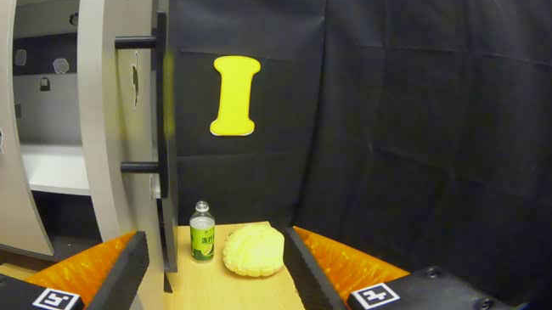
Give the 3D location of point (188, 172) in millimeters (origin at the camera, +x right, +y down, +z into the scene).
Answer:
(-277, 70, 836)

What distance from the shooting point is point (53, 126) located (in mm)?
536

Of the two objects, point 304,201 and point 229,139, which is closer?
point 229,139

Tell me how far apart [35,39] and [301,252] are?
30.47 inches

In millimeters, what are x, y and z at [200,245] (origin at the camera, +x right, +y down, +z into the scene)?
(-167, 255, 610)

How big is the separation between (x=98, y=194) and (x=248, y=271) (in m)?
0.546

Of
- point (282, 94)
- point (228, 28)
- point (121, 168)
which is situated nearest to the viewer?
point (121, 168)

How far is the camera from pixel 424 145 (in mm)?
733

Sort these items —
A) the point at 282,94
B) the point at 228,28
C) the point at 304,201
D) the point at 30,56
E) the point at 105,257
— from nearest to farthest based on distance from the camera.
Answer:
the point at 105,257 < the point at 30,56 < the point at 228,28 < the point at 282,94 < the point at 304,201

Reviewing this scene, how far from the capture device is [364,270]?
0.104 metres

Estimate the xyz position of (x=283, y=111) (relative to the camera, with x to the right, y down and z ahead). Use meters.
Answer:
(0.027, -0.167, 0.926)

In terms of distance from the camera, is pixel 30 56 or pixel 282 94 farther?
pixel 282 94

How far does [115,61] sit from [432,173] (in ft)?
2.724

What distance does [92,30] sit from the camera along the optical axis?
106 mm

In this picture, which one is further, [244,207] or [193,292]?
[244,207]

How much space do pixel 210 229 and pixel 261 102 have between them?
489mm

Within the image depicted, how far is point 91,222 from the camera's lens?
0.541 meters

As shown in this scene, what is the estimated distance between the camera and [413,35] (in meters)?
0.672

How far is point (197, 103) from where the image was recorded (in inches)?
30.11

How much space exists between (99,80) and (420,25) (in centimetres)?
84.0

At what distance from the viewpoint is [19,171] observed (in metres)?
0.296

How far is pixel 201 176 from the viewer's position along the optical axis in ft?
2.838

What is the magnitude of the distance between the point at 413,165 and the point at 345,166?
0.869 feet
